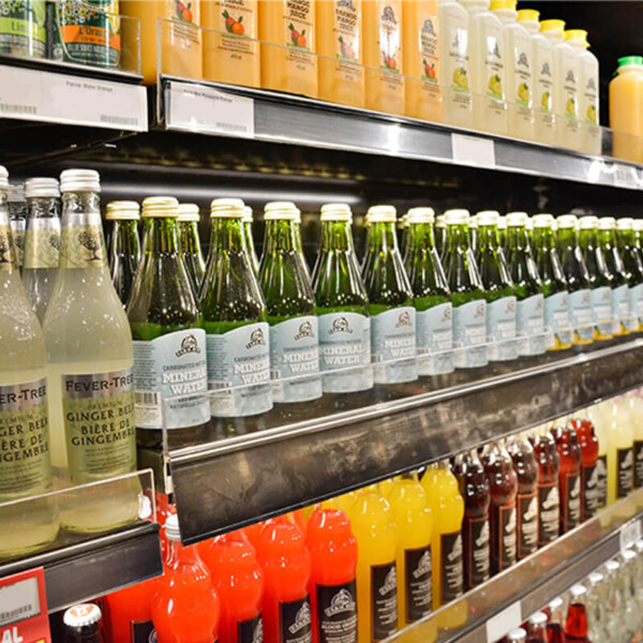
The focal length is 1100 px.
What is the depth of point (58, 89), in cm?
75.1
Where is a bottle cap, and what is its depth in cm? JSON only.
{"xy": [79, 180], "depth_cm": 78.1}
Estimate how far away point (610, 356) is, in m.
1.272
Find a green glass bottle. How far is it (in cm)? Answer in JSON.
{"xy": [166, 335], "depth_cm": 85.6}
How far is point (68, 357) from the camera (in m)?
0.809
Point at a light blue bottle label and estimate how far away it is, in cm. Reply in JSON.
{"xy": [172, 380], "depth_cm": 85.4}
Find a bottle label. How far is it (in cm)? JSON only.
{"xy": [100, 424], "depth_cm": 77.8}
